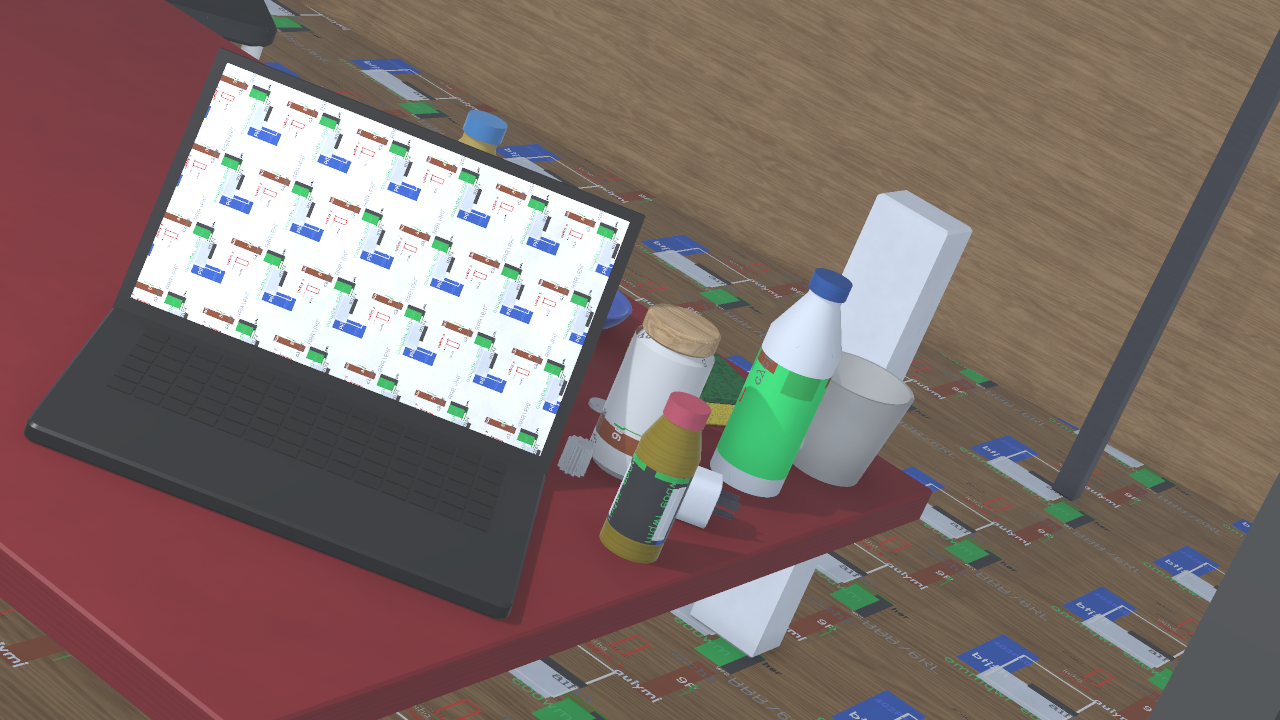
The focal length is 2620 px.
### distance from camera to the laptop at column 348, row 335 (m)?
1.82

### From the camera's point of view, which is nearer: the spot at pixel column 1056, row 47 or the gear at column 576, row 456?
gear at column 576, row 456

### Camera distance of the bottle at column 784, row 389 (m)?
1.93

